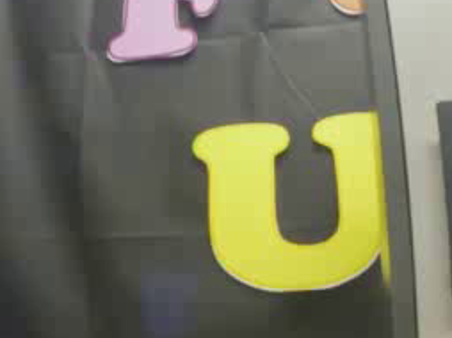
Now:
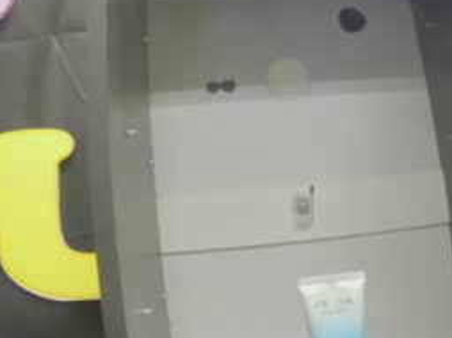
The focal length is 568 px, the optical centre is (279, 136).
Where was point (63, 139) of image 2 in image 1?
[278, 133]
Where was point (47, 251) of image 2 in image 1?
[263, 244]
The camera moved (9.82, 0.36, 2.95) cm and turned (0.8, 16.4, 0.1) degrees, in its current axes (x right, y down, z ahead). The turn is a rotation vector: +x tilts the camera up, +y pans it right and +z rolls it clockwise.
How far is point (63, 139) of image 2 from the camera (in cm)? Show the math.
Match in image 1: (278, 133)
Lens distortion: too large to triangulate
Depth: about 93.5 cm
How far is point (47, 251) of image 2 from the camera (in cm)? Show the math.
Match in image 1: (263, 244)
Lens distortion: too large to triangulate
Depth: about 86.1 cm
